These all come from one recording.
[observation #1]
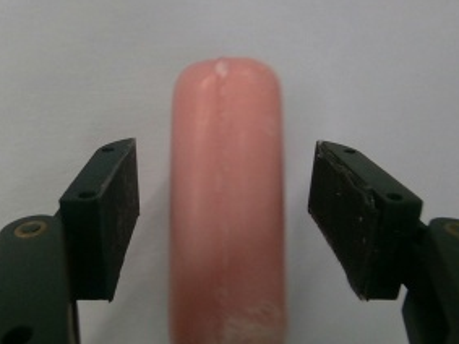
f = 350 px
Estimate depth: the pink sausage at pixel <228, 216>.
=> roughly 8.2 centimeters
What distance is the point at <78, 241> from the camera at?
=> roughly 7.3 centimeters
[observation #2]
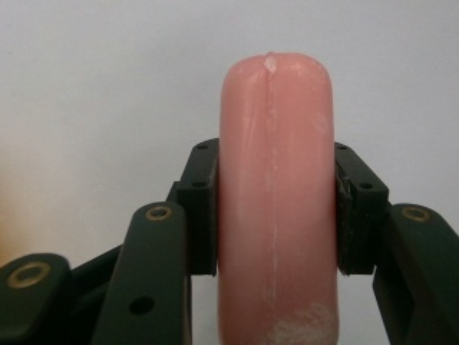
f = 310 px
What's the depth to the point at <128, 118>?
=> roughly 19.8 centimeters
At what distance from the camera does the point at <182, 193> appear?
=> roughly 7.4 centimeters
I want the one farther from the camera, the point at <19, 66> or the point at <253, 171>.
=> the point at <19, 66>
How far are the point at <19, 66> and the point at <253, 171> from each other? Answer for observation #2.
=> roughly 21.0 centimeters
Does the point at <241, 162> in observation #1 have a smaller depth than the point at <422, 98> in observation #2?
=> yes
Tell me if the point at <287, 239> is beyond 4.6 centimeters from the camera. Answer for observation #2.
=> yes
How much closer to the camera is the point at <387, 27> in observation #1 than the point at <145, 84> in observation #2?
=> 5.3 centimeters
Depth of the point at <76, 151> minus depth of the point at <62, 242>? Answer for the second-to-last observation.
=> roughly 6.5 centimeters
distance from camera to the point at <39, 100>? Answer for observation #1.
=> roughly 13.4 centimeters
